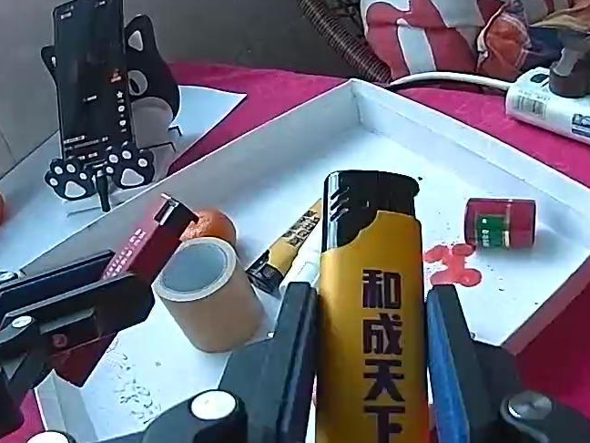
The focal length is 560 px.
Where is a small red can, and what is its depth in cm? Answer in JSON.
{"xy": [498, 222], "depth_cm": 31.6}
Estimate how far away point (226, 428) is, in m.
0.075
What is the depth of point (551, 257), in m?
0.317
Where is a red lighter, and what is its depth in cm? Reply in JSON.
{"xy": [154, 243], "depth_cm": 19.2}
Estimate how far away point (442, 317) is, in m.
0.106
